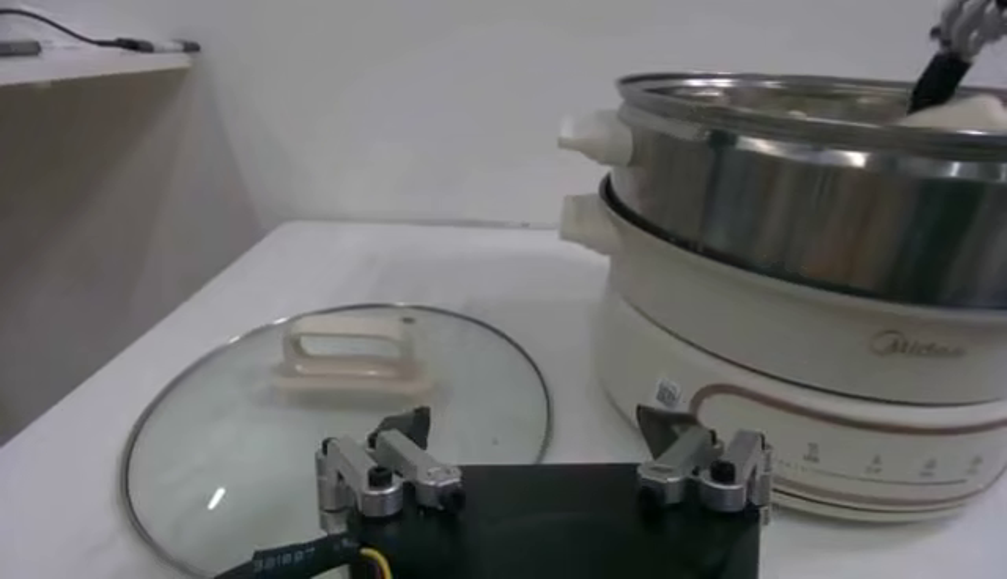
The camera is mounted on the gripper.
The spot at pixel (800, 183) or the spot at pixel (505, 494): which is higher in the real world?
It's the spot at pixel (800, 183).
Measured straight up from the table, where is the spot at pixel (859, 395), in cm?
Its height is 9.4 centimeters.
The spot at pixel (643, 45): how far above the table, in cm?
Its height is 23.3 centimeters.
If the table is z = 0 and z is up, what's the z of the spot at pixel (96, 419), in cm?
Its height is 0.0 centimeters.
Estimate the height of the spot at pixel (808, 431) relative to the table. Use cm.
It's 6.9 centimeters up.
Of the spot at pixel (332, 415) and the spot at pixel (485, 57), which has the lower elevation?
The spot at pixel (332, 415) is lower.
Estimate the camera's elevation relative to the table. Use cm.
It's 25.5 centimeters up.
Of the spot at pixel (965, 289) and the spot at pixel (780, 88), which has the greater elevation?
The spot at pixel (780, 88) is higher.
